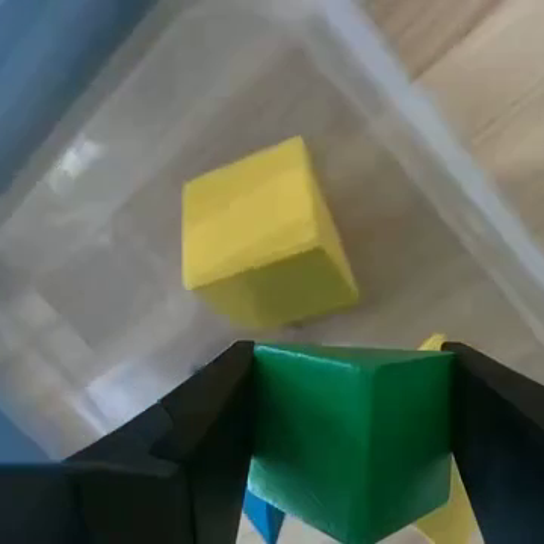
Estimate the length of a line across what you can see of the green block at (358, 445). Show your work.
Actual size ≈ 3.6 cm
Opposite edges: (255, 441), (449, 449)
Size in pixels = √((449 − 255)² + (449 − 441)²) = 194 px
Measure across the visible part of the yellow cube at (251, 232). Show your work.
Actual size ≈ 3.8 cm
Opposite edges: (227, 165), (284, 323)
Size in pixels = √((284 − 227)² + (323 − 165)²) = 168 px
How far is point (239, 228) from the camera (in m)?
0.103
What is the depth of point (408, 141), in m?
0.105
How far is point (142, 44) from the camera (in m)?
0.108
